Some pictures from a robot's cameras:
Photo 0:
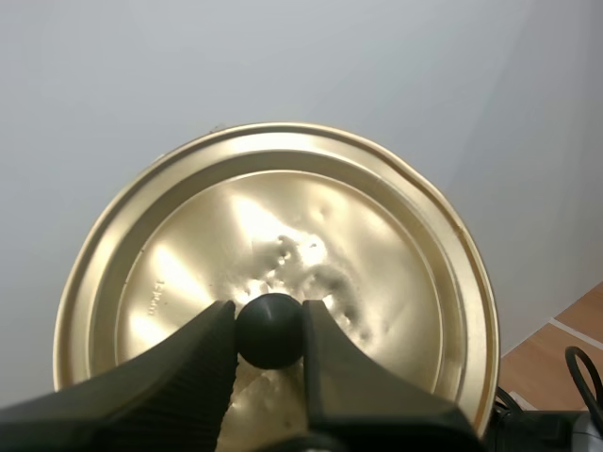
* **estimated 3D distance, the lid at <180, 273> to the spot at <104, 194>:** 27 cm
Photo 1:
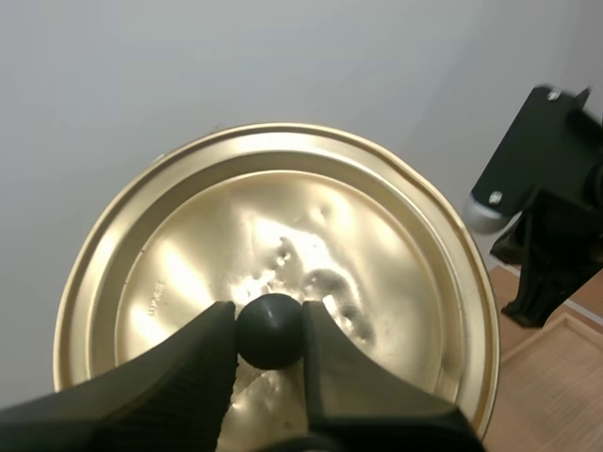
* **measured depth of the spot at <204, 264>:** 15 cm
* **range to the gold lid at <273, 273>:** 15 cm
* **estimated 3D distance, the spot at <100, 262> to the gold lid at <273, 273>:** 7 cm
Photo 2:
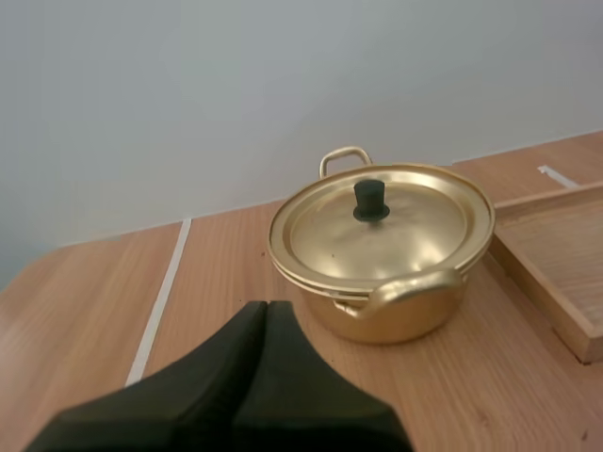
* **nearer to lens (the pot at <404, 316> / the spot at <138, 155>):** The pot at <404, 316>
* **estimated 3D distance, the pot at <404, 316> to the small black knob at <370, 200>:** 8 cm
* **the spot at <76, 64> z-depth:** 38 cm
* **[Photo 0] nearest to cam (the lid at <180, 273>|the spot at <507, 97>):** The lid at <180, 273>
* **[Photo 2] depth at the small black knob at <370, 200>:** 26 cm
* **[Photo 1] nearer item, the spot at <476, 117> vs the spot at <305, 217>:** The spot at <305, 217>
